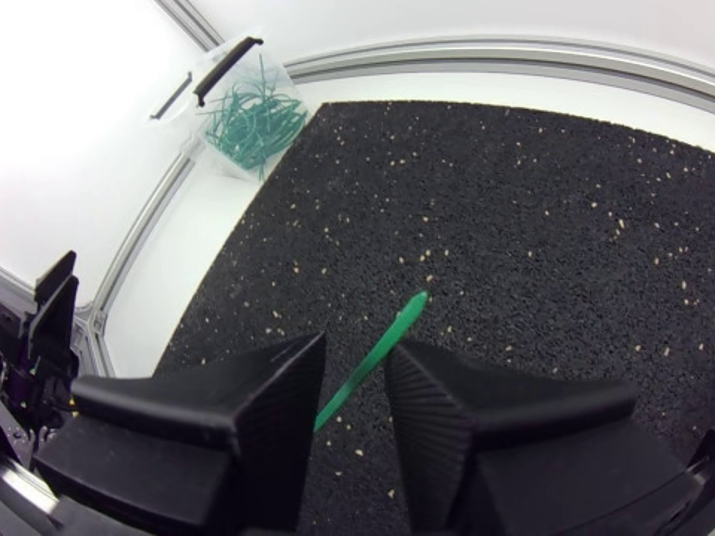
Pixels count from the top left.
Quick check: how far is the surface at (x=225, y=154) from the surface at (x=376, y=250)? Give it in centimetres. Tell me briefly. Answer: approx 25.7 centimeters
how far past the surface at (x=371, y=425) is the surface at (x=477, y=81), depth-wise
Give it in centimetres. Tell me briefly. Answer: Something like 12.4 centimeters.
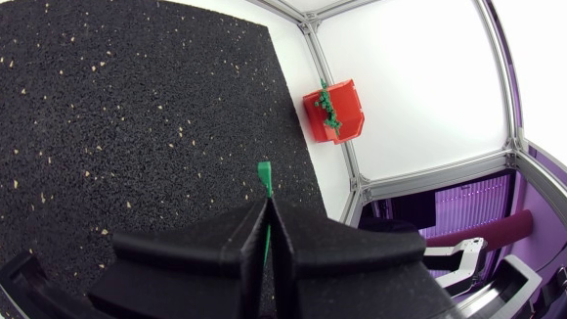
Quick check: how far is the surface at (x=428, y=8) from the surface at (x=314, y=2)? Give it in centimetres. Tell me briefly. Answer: approx 44.2 centimeters
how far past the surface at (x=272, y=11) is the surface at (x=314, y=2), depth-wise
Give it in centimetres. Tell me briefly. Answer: Something like 9.1 centimeters.
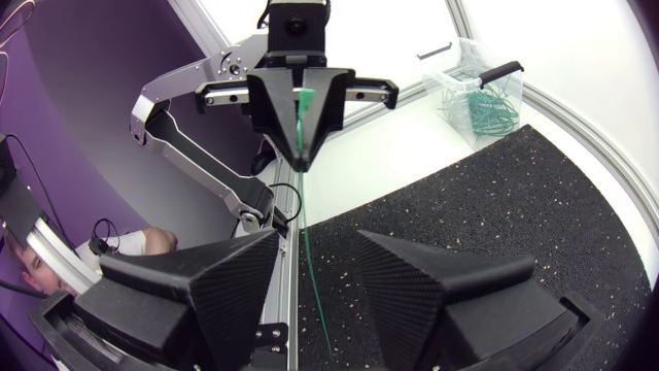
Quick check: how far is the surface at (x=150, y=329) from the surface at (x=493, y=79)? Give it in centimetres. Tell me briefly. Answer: approx 46.2 centimeters
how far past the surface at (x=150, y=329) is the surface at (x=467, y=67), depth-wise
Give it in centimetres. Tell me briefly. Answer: Something like 51.8 centimeters.
